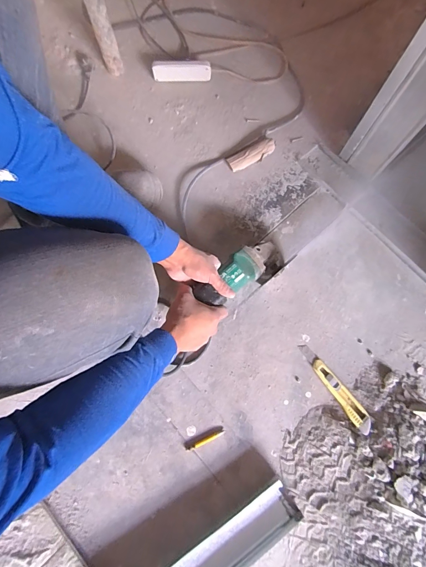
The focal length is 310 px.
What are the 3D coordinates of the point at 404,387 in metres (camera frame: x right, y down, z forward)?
(0.385, 0.209, 0.614)

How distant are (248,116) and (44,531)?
3.139 feet

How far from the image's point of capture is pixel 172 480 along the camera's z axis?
592 millimetres

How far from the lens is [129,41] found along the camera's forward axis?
82.6 cm

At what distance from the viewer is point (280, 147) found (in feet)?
2.418

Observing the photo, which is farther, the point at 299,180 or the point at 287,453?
the point at 299,180

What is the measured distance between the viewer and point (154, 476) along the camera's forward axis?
59.6cm

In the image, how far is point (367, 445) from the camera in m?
0.579

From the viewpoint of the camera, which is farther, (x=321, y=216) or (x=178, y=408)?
(x=321, y=216)

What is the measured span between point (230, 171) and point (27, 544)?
820mm

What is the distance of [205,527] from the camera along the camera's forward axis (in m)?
0.559

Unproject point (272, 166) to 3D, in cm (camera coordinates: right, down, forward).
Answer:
(14.3, -28.0, 72.9)

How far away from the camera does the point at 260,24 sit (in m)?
0.813

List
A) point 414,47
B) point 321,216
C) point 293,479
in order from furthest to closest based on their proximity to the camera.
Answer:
point 321,216, point 293,479, point 414,47

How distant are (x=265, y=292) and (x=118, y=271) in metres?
0.383

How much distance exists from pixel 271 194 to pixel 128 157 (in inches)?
13.85

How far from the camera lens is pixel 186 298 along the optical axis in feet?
1.804

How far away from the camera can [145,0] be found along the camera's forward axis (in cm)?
84.7

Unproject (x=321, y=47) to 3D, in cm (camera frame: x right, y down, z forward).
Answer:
(29.2, -63.6, 80.7)

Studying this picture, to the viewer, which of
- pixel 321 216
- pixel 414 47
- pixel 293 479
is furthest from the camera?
pixel 321 216

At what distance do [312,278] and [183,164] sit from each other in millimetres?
404

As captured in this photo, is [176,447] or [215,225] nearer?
[176,447]

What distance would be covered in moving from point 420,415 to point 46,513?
0.713 meters
